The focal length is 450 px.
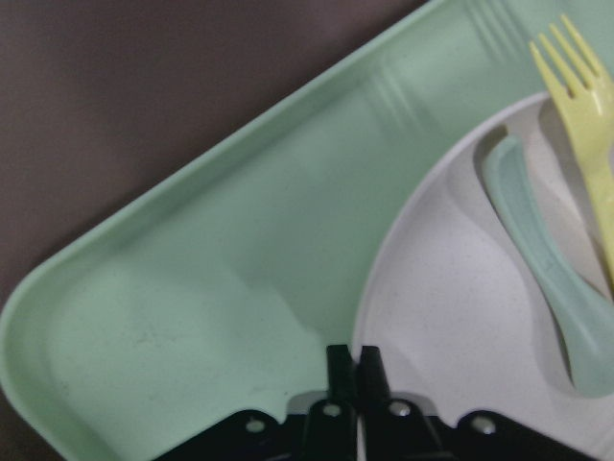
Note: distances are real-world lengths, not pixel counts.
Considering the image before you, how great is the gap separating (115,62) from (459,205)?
0.482 ft

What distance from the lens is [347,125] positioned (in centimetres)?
19.1

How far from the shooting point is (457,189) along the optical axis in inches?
7.42

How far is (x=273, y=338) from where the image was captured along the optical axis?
0.19m

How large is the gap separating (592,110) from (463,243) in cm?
7.3

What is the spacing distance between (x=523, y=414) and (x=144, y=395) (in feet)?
0.57

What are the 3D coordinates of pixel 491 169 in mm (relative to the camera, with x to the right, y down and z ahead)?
(72, -25, 183)

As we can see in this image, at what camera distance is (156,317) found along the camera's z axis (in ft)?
0.59

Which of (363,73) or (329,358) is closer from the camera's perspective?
(329,358)

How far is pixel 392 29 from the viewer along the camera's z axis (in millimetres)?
188

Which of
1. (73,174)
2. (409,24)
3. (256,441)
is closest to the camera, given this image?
(256,441)

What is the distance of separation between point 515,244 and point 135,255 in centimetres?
16.0

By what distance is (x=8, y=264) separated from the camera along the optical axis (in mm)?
165

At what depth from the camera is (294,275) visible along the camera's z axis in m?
0.19

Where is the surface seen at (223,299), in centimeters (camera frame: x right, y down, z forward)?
(-3.8, 2.9, 18.6)

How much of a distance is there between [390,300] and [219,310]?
0.07 meters

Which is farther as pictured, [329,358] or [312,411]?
[329,358]

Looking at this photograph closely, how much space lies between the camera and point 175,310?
0.596 feet

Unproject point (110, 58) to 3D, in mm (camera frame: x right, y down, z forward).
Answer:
(-76, -64, 166)

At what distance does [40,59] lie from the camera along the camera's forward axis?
0.16 meters

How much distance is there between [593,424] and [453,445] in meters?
0.17

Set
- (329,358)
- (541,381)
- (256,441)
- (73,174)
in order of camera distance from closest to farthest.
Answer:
(256,441) < (329,358) < (73,174) < (541,381)

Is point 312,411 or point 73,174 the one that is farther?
point 73,174
